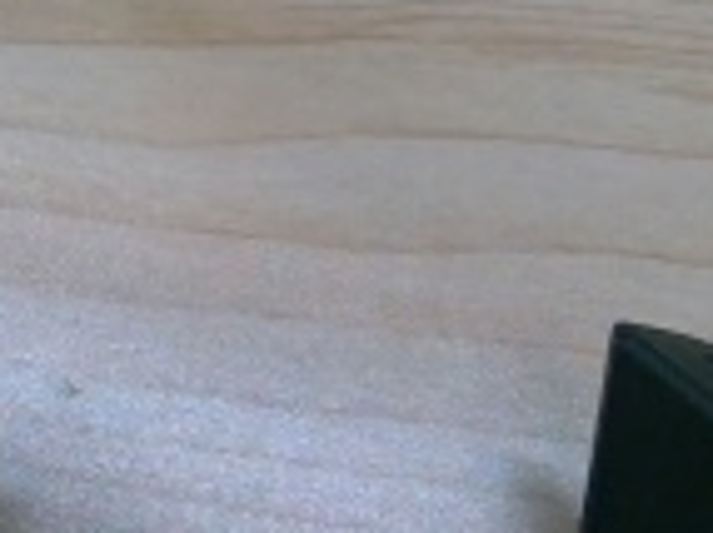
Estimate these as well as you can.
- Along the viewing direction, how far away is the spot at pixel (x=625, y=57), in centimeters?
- It's 14.9 cm away.
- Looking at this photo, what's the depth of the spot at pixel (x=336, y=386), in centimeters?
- Approximately 11.6 cm.
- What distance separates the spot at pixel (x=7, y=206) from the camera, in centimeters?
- About 12.3 cm.
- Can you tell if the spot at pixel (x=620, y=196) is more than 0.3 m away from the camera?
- no
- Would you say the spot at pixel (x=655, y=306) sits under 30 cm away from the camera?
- yes
